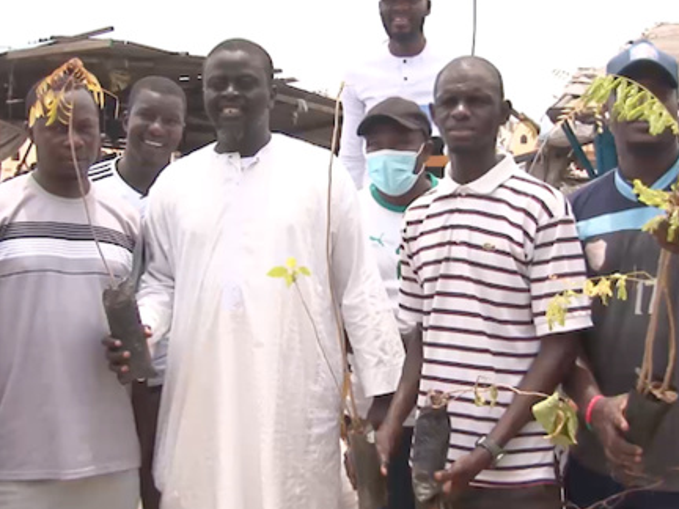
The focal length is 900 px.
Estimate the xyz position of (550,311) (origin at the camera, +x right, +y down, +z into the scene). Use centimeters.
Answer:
(54, 15, 227)

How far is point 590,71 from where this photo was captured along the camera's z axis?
206 inches

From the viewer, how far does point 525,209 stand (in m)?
2.62

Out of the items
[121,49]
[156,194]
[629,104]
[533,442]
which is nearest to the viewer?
[629,104]

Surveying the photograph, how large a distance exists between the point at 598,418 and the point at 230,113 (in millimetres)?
1450

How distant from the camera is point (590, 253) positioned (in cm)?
267

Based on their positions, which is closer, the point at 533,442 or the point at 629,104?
the point at 629,104

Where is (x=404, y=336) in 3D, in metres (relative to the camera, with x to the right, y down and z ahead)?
(0.21, 0.27, 2.95)

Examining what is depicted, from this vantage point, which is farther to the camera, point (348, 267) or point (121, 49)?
point (121, 49)

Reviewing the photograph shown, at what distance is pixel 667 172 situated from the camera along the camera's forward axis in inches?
104

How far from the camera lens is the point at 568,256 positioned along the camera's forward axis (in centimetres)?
256

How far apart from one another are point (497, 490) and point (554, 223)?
789mm

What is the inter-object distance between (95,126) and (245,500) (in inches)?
51.9

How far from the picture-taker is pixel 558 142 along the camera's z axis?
17.5 feet

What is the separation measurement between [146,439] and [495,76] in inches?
70.5

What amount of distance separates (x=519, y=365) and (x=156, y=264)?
1.26 meters

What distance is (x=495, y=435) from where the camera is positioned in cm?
251

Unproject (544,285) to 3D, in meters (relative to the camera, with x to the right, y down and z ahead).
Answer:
(0.58, 0.09, 2.55)

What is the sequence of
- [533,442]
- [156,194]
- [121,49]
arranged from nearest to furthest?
[533,442]
[156,194]
[121,49]

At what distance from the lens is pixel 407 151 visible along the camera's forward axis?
370 cm

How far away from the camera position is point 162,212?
3026mm

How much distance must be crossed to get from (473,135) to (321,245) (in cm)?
61

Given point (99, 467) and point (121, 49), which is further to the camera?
point (121, 49)
